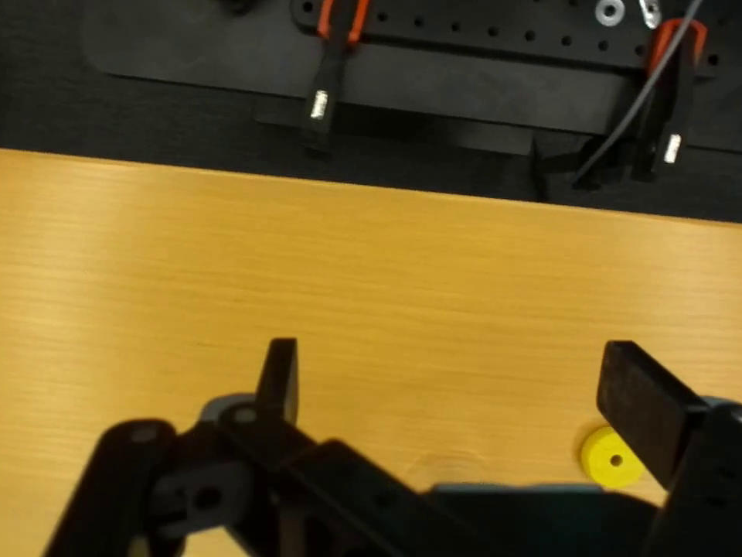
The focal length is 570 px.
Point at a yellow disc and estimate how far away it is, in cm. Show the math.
Location: (610, 463)
Endpoints: (587, 437), (628, 485)
Span in pixels = √((628 − 587)² + (485 − 437)²) = 63 px
True span ≈ 4.0 cm
Depth = focal length × true span ÷ span in pixels = 570 × 4.0 ÷ 63 = 36.2 cm
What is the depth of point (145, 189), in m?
0.329
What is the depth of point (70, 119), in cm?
134.5
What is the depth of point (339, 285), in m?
0.334
